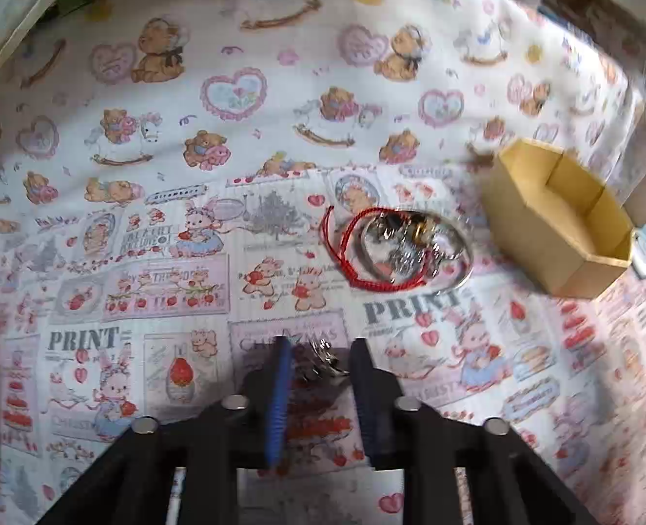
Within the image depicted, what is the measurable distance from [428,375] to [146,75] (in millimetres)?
204

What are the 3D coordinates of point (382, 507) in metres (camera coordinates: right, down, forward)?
(0.025, 0.098, 0.089)

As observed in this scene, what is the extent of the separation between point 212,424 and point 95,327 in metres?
0.106

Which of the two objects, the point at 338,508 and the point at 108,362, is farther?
the point at 108,362

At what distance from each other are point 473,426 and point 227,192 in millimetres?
176

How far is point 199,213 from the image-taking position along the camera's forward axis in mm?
168

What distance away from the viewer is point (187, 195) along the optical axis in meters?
0.175

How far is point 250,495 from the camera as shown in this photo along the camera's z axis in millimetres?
90

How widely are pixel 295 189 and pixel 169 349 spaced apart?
119 millimetres

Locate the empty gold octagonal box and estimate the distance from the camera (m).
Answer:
(557, 217), 0.186 m

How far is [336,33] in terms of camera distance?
12.1 centimetres

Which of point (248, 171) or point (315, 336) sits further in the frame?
point (248, 171)

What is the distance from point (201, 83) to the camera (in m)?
0.128

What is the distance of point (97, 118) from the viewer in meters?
0.120

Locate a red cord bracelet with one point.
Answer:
[358,248]

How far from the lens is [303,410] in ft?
0.373

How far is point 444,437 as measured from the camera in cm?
6.1

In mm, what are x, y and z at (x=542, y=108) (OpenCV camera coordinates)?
(185, -130, 176)

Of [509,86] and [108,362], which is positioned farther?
[509,86]
